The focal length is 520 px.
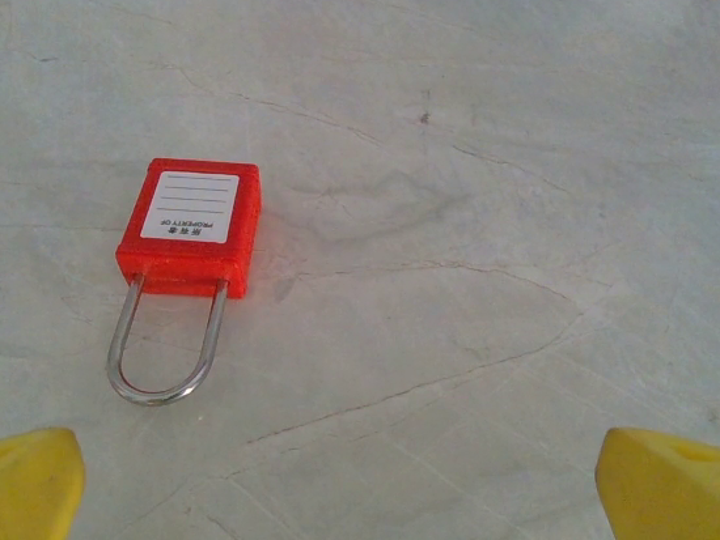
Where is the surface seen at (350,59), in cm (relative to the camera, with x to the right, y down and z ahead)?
(-0.5, -10.8, 26.1)

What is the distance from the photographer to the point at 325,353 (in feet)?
0.532

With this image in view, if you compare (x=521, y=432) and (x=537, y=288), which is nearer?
(x=521, y=432)

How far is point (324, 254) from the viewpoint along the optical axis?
185 millimetres

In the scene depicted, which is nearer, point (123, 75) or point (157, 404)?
point (157, 404)

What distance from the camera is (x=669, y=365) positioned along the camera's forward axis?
6.71 inches

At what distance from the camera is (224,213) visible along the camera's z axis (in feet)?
0.545

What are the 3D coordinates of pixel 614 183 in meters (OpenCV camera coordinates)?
(0.107, -0.036, 0.220)

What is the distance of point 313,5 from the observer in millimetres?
291

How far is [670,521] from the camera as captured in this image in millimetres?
78

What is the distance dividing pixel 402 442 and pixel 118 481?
78mm

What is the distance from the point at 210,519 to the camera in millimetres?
131

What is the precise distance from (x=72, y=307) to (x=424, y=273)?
0.119m

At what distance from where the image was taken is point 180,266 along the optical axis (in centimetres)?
15.7

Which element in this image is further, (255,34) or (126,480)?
(255,34)

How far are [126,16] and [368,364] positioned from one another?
0.239 m

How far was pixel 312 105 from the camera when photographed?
0.773 feet

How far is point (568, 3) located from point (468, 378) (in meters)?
0.268

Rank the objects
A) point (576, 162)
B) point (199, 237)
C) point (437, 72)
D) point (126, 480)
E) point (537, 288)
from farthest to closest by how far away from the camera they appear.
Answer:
point (437, 72), point (576, 162), point (537, 288), point (199, 237), point (126, 480)

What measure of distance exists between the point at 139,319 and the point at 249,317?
0.035 metres

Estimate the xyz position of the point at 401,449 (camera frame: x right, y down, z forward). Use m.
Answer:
(0.012, 0.051, 0.146)

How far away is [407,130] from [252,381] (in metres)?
0.134

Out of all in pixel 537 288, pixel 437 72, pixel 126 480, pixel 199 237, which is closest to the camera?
pixel 126 480
